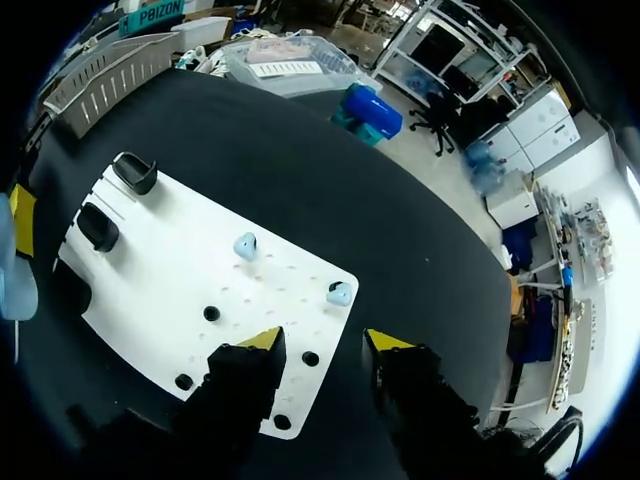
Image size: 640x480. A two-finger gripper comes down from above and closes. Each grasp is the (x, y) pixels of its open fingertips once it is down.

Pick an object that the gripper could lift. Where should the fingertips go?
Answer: [[231, 238], [263, 271]]

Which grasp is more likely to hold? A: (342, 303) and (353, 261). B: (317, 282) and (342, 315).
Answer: B

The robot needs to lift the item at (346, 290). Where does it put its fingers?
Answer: [[323, 275], [334, 321]]

